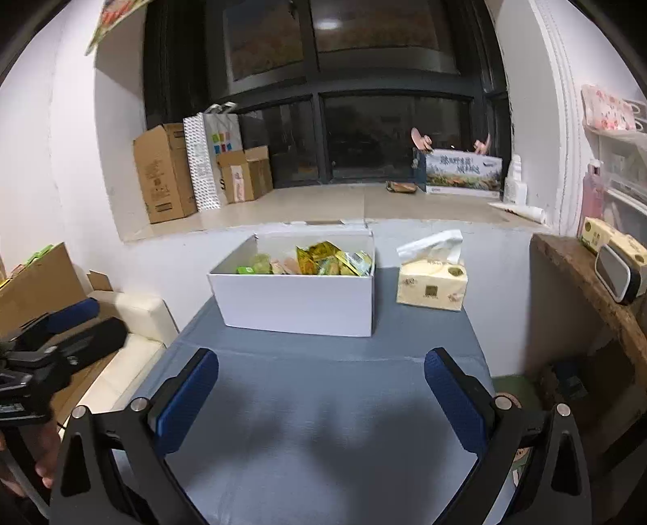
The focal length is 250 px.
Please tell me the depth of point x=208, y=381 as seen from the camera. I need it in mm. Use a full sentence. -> Measured from the camera, point x=208, y=381 is 92 mm away.
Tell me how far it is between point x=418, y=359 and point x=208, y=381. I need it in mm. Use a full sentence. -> The actual distance between point x=418, y=359 and point x=208, y=381 is close to 336 mm.
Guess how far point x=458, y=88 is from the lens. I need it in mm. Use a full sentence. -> As far as I can tell, point x=458, y=88 is 754 mm from the camera.
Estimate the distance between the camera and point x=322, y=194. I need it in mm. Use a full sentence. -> The estimated depth of point x=322, y=194 from the camera is 887 mm.
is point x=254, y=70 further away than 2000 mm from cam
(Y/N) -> N.
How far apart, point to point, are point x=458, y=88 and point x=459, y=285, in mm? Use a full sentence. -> Between point x=458, y=88 and point x=459, y=285, the distance is 925 mm.
